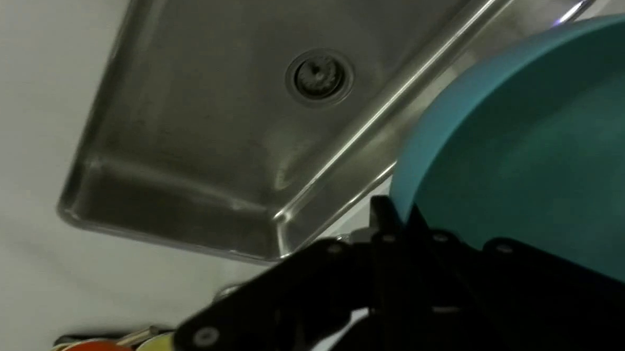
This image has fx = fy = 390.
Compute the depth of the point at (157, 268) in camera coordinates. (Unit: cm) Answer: 74
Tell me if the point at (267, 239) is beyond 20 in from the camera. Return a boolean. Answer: True
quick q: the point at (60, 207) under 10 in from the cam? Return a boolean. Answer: False
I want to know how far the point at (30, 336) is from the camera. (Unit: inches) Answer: 35
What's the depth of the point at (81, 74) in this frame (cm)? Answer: 44
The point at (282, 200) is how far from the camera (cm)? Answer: 82
